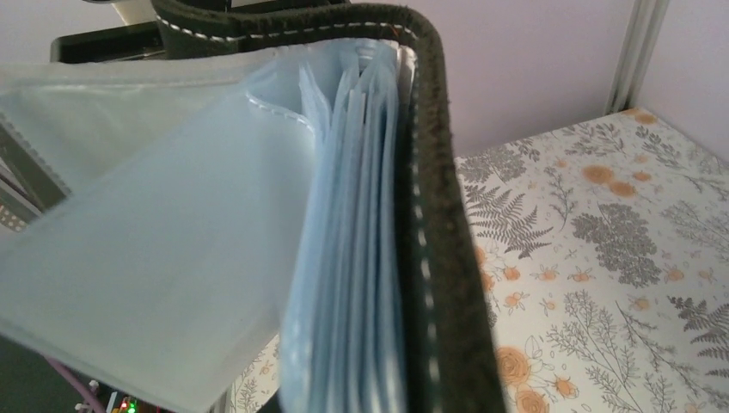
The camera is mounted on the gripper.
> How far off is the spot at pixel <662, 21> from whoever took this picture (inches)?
21.3 in
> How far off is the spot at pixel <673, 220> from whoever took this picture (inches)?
18.2 in
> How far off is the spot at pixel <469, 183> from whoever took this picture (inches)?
23.0 in
